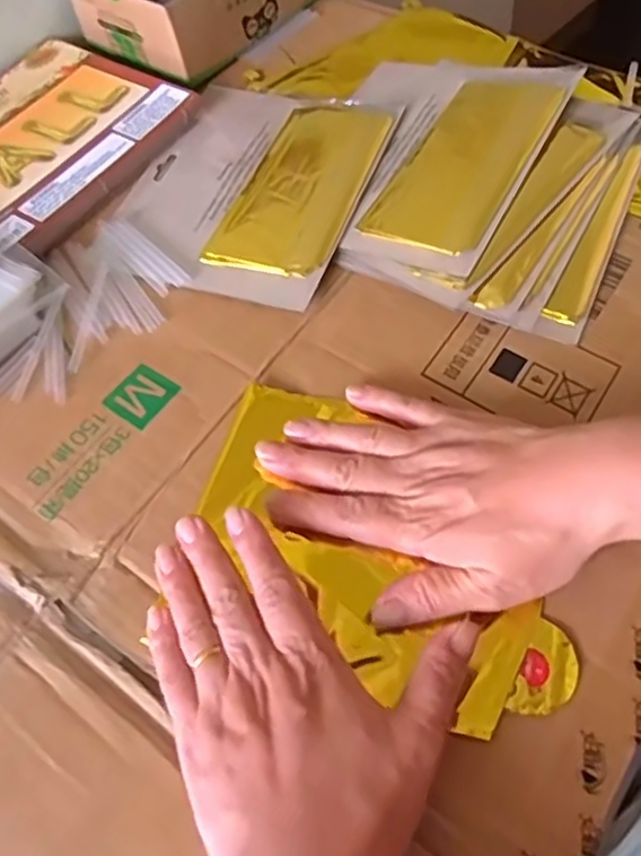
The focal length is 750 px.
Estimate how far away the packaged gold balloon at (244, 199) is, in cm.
50.7
